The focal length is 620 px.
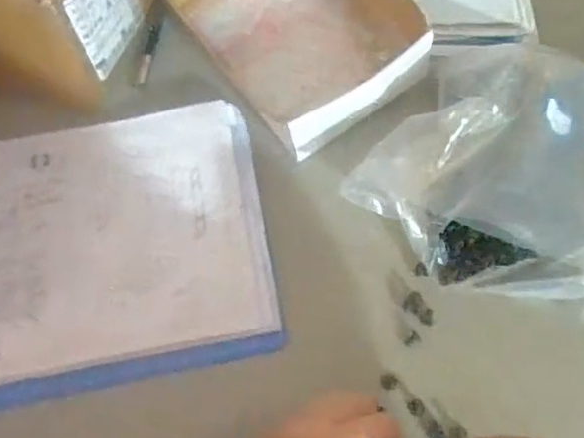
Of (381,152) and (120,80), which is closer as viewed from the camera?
(381,152)

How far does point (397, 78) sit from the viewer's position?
511 millimetres

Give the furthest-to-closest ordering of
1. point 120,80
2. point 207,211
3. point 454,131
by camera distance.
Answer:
point 120,80 → point 207,211 → point 454,131

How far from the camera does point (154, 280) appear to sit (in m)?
0.495

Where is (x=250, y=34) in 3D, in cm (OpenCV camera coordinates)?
(-3.9, -17.5, 58.0)

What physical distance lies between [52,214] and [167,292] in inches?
4.92

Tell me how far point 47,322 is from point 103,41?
0.240m

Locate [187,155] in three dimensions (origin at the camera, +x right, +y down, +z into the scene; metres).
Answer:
(-0.091, -0.056, 0.546)

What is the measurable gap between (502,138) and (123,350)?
1.085 feet

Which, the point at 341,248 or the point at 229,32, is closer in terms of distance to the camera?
the point at 341,248

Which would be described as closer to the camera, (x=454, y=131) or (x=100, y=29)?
(x=454, y=131)

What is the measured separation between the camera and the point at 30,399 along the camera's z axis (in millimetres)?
469

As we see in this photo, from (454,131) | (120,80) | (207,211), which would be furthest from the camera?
(120,80)

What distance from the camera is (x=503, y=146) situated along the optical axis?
47.1cm

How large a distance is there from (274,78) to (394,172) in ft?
0.519

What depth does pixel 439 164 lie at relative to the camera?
0.475 meters

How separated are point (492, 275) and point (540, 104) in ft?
0.461

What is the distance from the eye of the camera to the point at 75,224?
521mm

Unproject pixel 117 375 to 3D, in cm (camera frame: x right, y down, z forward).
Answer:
(-12.9, 11.6, 47.4)

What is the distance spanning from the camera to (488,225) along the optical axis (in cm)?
47.7

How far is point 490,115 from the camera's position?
1.554ft

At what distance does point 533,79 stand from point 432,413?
0.271 meters

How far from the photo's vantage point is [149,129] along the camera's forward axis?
55.7cm
